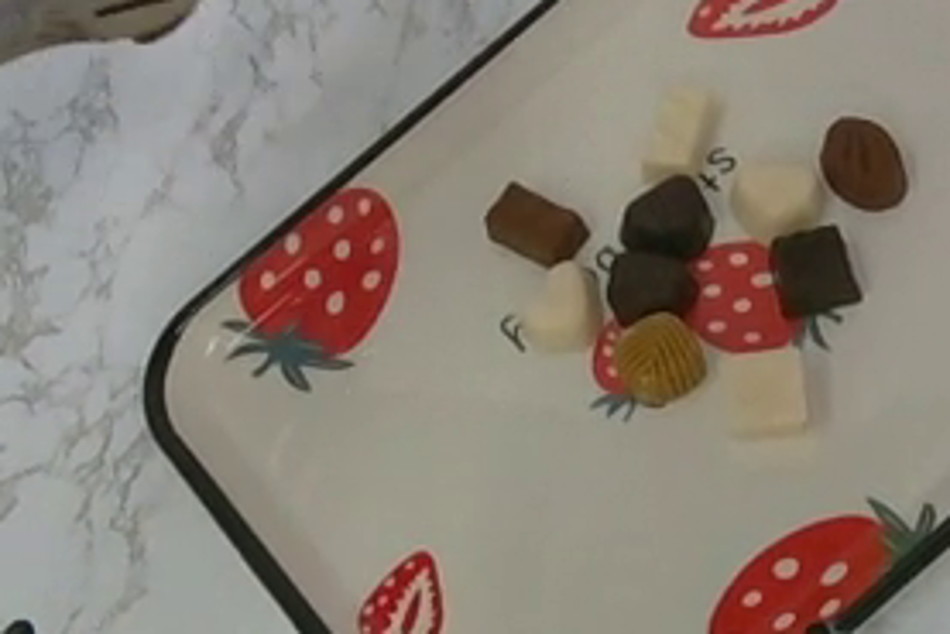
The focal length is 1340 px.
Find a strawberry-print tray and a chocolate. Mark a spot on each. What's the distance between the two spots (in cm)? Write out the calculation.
Strawberry-print tray: pixel (557, 580), depth: about 45.3 cm
Chocolate: pixel (536, 227), depth: about 49.5 cm
Difference in the image plane: about 12.7 cm
Depth difference = 49.5 - 45.3 = 4.2 cm
Straight-line distance = sqrt(difference in the image plane^2 + depth difference^2) = sqrt(12.7^2 + 4.2^2) = 13.4 cm
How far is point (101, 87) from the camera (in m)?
0.620
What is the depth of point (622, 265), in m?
0.477
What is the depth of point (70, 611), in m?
0.513
